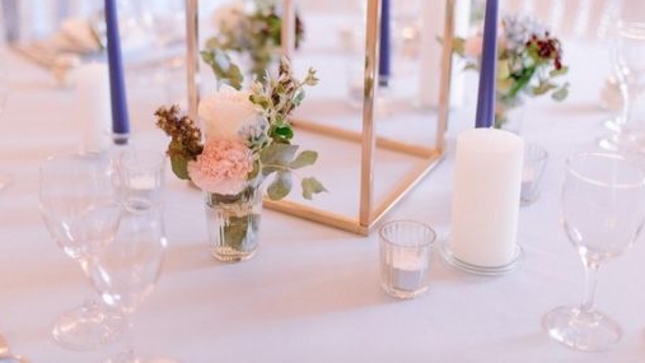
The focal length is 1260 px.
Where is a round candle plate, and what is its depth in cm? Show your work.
Location: (478, 268)
Edges: (443, 259), (520, 261)
Apparent size = √((520 - 443)² + (261 - 259)²) = 77 px
True size ≈ 8.2 cm
Depth = focal length · true size / apparent size = 1260 · 8.2 / 77 = 134.2 cm
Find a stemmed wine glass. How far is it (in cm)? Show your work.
Location: (597, 237)
Edges: (579, 349), (612, 153)
Apparent size = √((612 - 579)² + (349 - 153)²) = 199 px
True size ≈ 18.9 cm
Depth = focal length · true size / apparent size = 1260 · 18.9 / 199 = 119.7 cm
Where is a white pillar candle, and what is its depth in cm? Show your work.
Location: (486, 196)
Edges: (481, 265), (490, 128)
Apparent size = √((490 - 481)² + (265 - 128)²) = 137 px
True size ≈ 14.4 cm
Depth = focal length · true size / apparent size = 1260 · 14.4 / 137 = 132.4 cm
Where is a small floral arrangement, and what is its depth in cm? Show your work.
Location: (242, 153)
Edges: (219, 257), (283, 59)
Apparent size = √((283 - 219)² + (257 - 59)²) = 208 px
True size ≈ 21.5 cm
Depth = focal length · true size / apparent size = 1260 · 21.5 / 208 = 130.2 cm
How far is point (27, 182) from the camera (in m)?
1.530
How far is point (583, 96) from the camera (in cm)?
180.6
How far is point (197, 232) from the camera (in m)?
1.409
